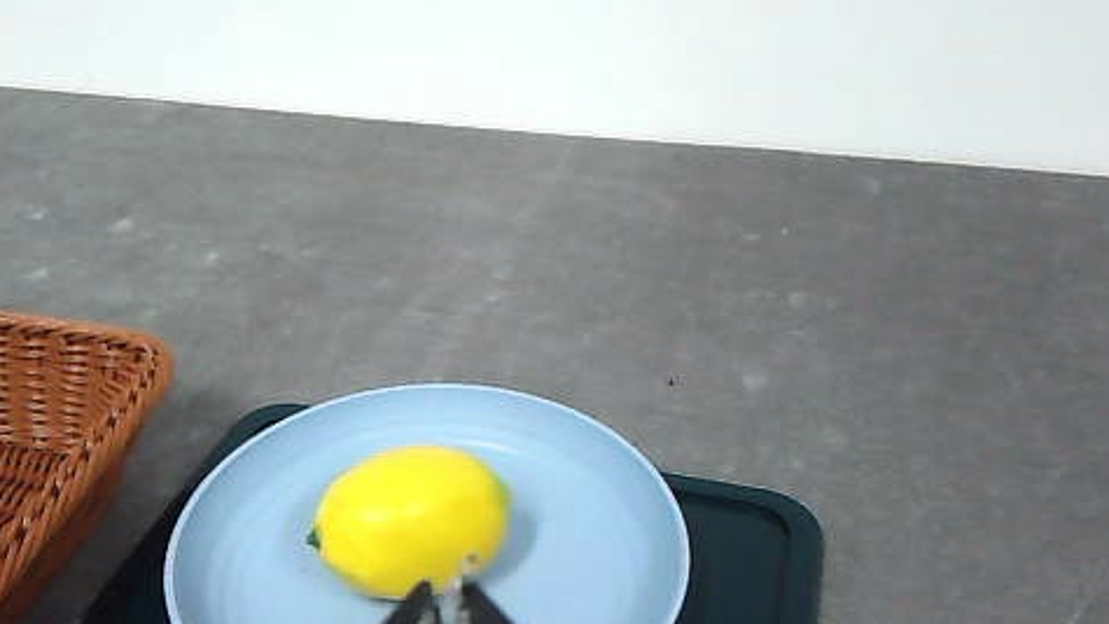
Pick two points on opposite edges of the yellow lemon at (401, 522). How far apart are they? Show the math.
Actual size ~ 7.4 cm
Edges: (316, 544), (509, 496)
Size in pixels = sqrt((509 - 316)**2 + (544 - 496)**2) = 199 px
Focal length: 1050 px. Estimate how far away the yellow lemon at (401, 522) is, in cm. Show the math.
Depth = focal length * actual size / size in pixels = 1050 * 7.4 / 199 = 39.0 cm
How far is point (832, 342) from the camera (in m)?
0.55
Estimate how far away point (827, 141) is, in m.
0.72
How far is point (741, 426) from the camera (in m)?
0.50
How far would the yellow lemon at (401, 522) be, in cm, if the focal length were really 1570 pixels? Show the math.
Depth = focal length * actual size / size in pixels = 1570 * 7.4 / 199 = 58.4 cm
